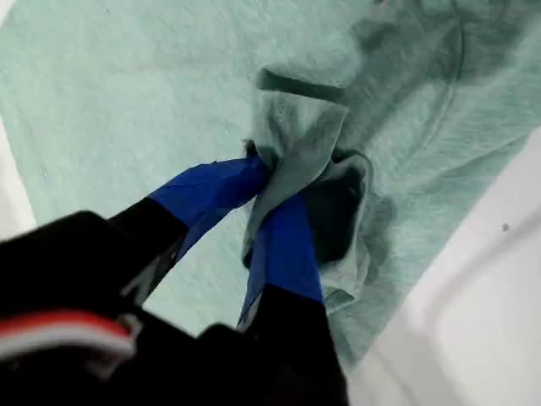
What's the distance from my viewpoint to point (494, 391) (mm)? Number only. 202
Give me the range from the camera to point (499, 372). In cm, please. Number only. 19.9
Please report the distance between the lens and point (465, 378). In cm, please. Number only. 20.7
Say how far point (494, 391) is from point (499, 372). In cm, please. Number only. 1.1
